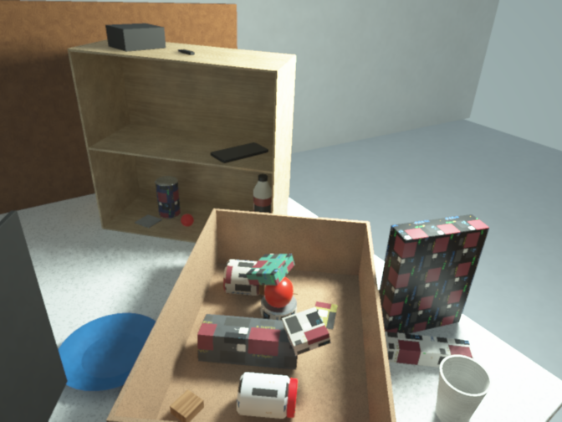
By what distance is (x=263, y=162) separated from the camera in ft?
3.852

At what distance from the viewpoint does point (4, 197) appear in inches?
54.37

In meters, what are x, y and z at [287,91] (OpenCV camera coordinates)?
(0.017, -0.313, 1.142)

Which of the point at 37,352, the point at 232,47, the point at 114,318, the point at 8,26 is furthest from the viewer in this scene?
the point at 232,47

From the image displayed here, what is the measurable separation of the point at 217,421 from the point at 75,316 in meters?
0.441

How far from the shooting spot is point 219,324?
904 millimetres

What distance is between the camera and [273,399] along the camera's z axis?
2.498 feet

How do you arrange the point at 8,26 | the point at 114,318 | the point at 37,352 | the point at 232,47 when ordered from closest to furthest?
the point at 37,352 < the point at 114,318 < the point at 8,26 < the point at 232,47

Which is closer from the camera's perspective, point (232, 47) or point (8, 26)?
point (8, 26)

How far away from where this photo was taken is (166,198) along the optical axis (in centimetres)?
135.5

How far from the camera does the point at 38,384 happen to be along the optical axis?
68.0 centimetres

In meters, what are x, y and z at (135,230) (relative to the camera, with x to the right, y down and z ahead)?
(-0.432, 0.058, 1.330)

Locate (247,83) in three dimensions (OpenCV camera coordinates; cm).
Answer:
(-9.4, -36.6, 125.5)

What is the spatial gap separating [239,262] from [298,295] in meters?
0.170

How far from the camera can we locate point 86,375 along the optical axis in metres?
0.870

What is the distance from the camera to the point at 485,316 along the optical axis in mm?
2212

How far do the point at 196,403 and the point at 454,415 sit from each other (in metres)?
0.468

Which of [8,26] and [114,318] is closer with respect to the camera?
[114,318]

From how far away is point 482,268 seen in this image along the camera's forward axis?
2580 mm

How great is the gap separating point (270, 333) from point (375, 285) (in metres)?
0.234

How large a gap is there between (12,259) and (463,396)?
0.728 metres

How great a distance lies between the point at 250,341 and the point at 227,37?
44.61 inches
